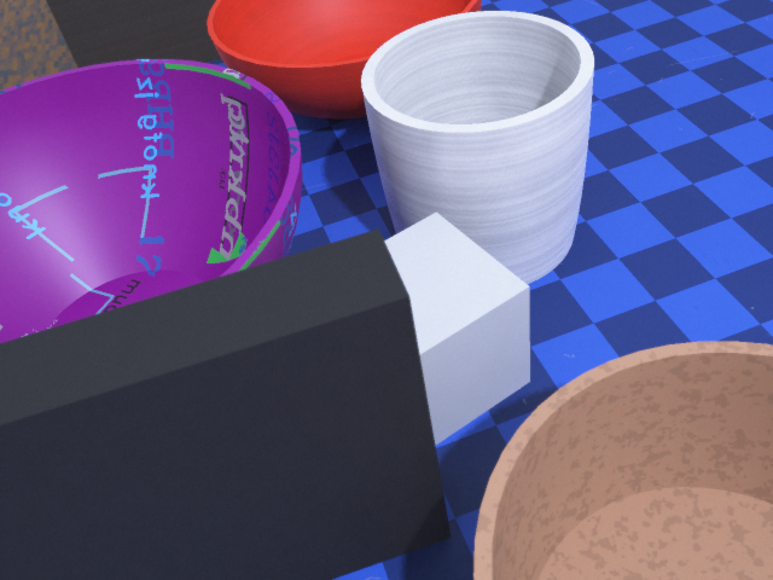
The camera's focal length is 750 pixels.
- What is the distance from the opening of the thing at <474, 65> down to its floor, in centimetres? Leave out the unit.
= 8
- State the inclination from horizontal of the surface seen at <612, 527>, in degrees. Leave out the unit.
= 0
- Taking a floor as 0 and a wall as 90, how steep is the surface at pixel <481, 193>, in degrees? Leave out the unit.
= 88
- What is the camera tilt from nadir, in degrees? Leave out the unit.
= 45
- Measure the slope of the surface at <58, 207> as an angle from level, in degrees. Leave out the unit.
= 53
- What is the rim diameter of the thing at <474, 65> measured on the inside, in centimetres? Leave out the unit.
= 8
